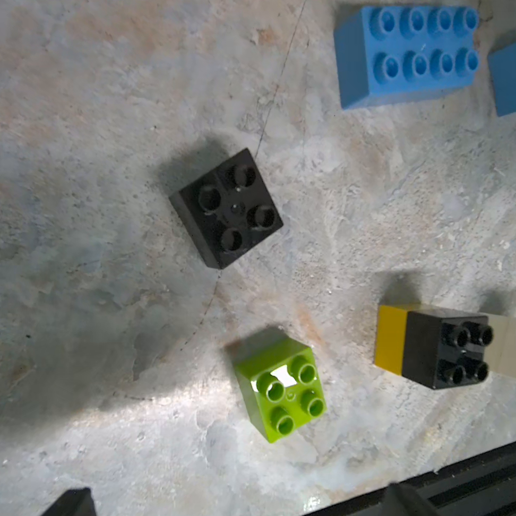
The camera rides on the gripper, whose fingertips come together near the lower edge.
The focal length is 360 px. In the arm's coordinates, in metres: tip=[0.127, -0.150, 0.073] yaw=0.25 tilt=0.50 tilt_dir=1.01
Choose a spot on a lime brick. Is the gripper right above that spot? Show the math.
Lime brick: pixel (276, 376)
Spot straight below the gripper: (180, 402)
Error right in the picture ~ 0.038 m
Error up in the picture ~ 0.012 m
Picture right, in the arm's axes = (cos(yaw), sin(yaw)) = (cos(0.25), sin(0.25)) = (0.969, 0.247)
Picture up, in the arm's axes = (-sin(yaw), cos(yaw)) = (-0.247, 0.969)
Move = error right * picture right + error up * picture up = 0.038 * (0.969, 0.247) + 0.012 * (-0.247, 0.969) = (0.034, 0.021) m
Target = tip + move = (0.127, -0.150) + (0.034, 0.021) = (0.161, -0.129) m
Distance to move = sqrt(0.034**2 + 0.021**2) = 0.040 m
Lined up (within 0.02 m)? 0.040 >= 0.02, so no
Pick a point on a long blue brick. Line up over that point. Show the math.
Long blue brick: pixel (407, 54)
Spot straight below the gripper: (180, 402)
Error right in the picture ~ 0.099 m
Error up in the picture ~ 0.141 m
Picture right, in the arm's axes = (cos(yaw), sin(yaw)) = (cos(0.25), sin(0.25)) = (0.969, 0.247)
Picture up, in the arm's axes = (-sin(yaw), cos(yaw)) = (-0.247, 0.969)
Move = error right * picture right + error up * picture up = 0.099 * (0.969, 0.247) + 0.141 * (-0.247, 0.969) = (0.061, 0.161) m
Target = tip + move = (0.127, -0.150) + (0.061, 0.161) = (0.188, 0.011) m
Distance to move = sqrt(0.061**2 + 0.161**2) = 0.172 m
Lined up before the move (within 0.02 m)? 0.172 >= 0.02, so no
